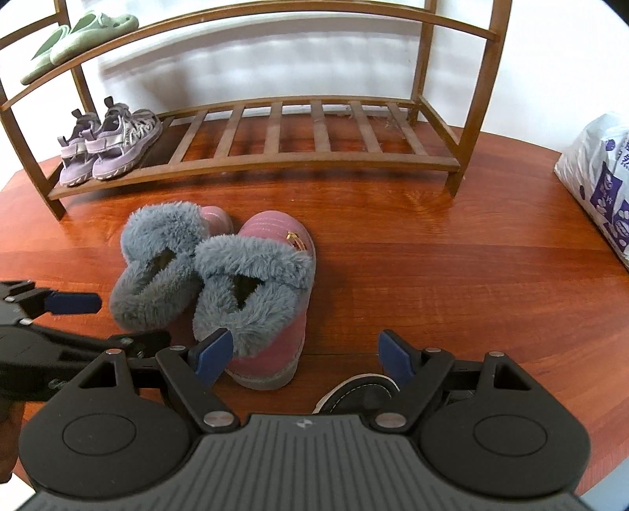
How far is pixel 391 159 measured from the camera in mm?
352

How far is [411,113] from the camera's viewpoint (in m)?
0.497

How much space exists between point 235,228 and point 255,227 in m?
0.090

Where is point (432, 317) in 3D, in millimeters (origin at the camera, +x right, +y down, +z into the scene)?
(131, 56, 278)

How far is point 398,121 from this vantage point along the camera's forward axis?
16.91 inches

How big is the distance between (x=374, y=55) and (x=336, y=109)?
14.1 centimetres

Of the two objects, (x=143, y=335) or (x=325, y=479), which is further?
(x=143, y=335)

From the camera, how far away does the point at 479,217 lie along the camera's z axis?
1.197ft

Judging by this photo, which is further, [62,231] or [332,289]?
[62,231]

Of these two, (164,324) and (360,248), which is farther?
(360,248)

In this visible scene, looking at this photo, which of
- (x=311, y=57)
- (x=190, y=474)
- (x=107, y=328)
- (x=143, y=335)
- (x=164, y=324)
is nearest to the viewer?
(x=190, y=474)

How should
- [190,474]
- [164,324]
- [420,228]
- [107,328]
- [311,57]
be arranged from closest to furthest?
1. [190,474]
2. [164,324]
3. [107,328]
4. [420,228]
5. [311,57]

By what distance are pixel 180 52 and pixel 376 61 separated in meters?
0.375

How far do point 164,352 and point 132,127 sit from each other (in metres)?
0.428

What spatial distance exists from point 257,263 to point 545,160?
2.348 feet

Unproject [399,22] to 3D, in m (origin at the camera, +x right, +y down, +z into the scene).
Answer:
(0.167, -0.431, 0.369)

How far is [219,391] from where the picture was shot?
23.7cm

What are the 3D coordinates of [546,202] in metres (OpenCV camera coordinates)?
(0.447, -0.113, 0.395)

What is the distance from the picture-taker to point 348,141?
47.7 cm

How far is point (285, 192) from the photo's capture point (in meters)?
0.393

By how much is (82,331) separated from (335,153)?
389 mm

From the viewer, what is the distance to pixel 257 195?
15.32 inches

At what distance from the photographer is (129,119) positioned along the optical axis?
0.361m
